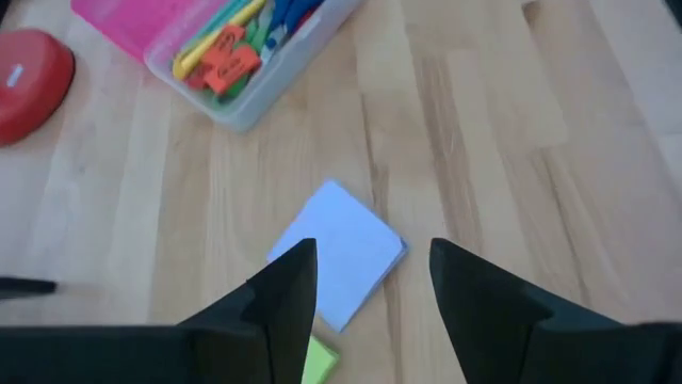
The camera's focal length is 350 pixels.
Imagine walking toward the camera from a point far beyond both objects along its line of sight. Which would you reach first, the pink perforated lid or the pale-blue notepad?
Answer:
The pink perforated lid
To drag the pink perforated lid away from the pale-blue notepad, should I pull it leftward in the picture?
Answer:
Yes
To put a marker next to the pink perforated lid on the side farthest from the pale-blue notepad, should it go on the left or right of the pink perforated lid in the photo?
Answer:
Left
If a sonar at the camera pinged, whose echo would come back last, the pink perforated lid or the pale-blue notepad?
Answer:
The pink perforated lid
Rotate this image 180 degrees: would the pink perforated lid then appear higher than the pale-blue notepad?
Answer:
No
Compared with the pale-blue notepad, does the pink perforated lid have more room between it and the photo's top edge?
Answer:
No
